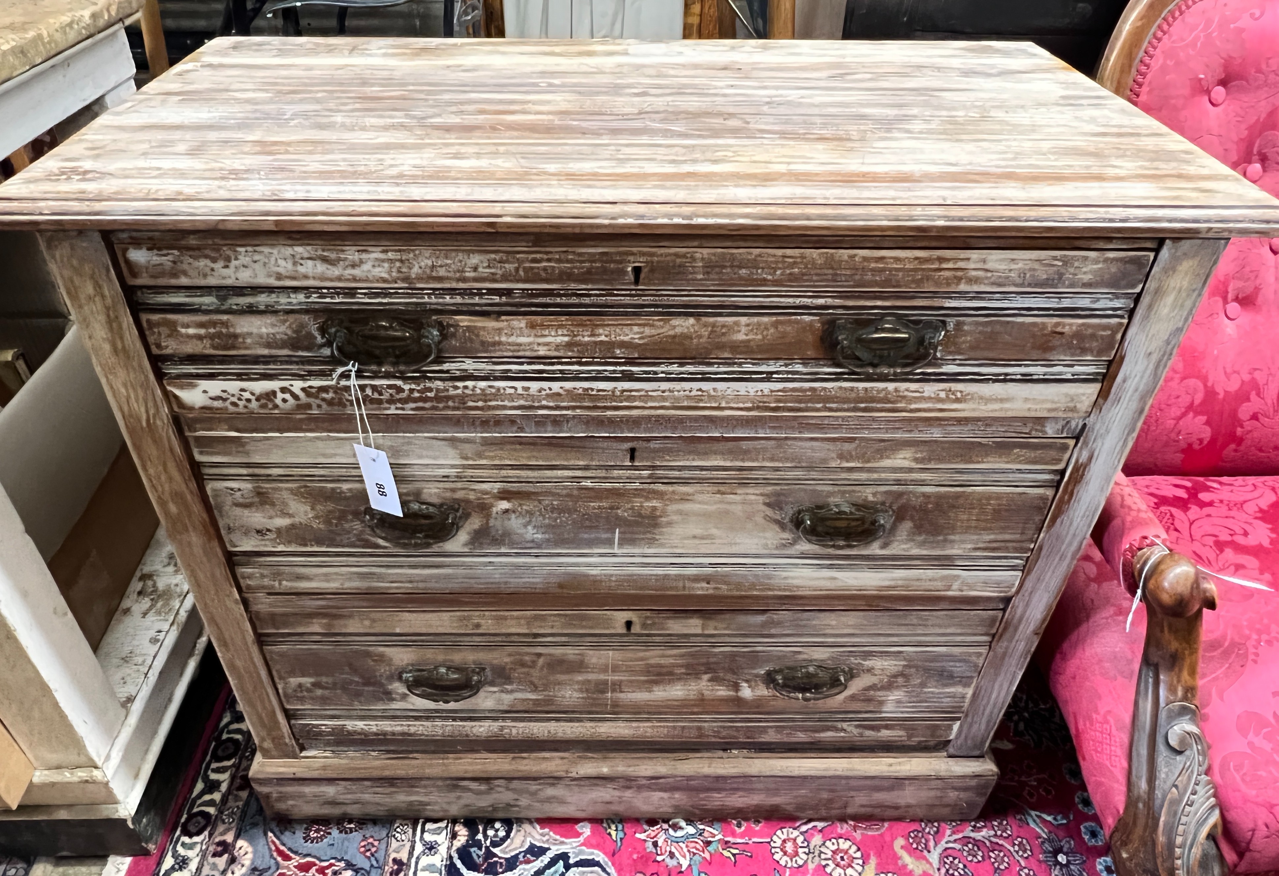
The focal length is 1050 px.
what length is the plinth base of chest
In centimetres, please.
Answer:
86.8
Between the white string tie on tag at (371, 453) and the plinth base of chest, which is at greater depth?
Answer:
plinth base of chest
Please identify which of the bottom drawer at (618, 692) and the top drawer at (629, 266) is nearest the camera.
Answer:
top drawer
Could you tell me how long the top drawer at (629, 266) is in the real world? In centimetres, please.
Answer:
83.2
